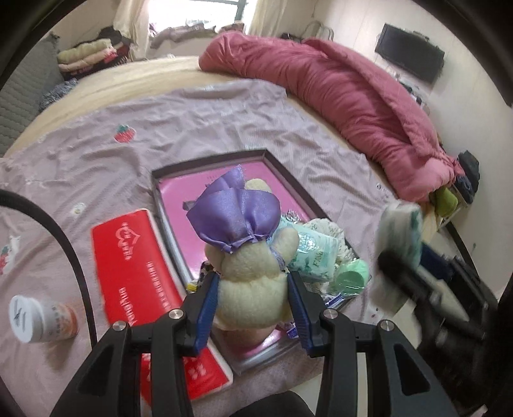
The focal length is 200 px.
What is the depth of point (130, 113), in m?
0.417
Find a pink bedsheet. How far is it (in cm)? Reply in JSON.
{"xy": [367, 106], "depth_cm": 46.8}
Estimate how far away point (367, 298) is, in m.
0.260
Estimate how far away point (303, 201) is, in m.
0.332
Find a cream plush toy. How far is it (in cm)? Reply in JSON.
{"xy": [252, 294], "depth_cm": 10.9}
